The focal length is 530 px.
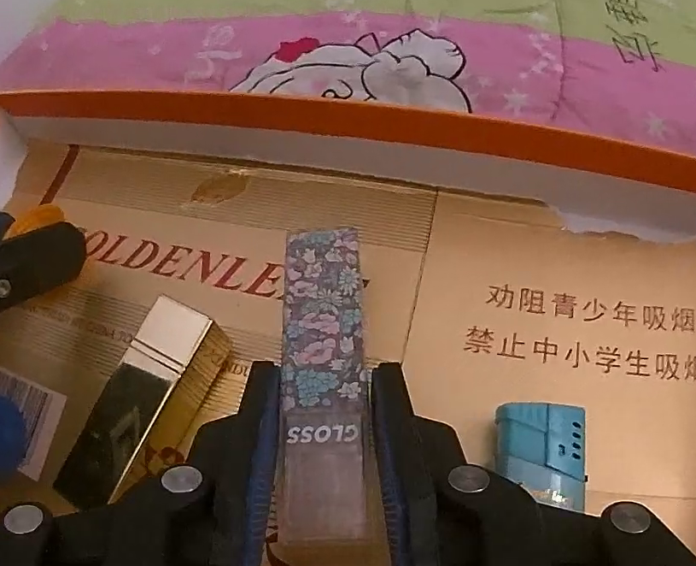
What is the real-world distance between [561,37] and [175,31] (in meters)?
0.184

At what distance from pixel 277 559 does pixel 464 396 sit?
0.206 feet

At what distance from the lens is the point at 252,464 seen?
86 millimetres

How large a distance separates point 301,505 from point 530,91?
16.4 centimetres

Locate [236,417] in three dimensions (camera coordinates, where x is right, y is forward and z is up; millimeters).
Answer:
(-22, 100, -27)

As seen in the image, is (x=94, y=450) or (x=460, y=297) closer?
(x=94, y=450)

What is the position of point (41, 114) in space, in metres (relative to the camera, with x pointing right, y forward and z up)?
(-0.125, 0.181, 0.067)

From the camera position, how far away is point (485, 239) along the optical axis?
0.506ft

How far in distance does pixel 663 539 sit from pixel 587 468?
60 mm

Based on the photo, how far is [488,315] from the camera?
0.143 metres

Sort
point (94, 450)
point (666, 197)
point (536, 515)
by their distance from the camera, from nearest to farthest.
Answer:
1. point (536, 515)
2. point (94, 450)
3. point (666, 197)

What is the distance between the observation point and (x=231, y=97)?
0.153 metres

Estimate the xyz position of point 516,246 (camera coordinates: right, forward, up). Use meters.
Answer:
(0.050, 0.152, 0.010)

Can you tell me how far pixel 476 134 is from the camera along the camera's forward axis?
0.465ft

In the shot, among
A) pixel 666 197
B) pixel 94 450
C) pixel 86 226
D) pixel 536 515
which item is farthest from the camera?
pixel 86 226

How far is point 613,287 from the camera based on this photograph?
5.58 inches

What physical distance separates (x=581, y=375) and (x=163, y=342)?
0.358ft

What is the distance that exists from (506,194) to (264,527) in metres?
0.120

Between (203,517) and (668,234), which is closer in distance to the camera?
(203,517)

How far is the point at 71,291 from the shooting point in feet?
0.528

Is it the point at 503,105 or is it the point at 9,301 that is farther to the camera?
the point at 503,105

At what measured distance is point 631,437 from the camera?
0.122 meters

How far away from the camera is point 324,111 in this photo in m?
0.150
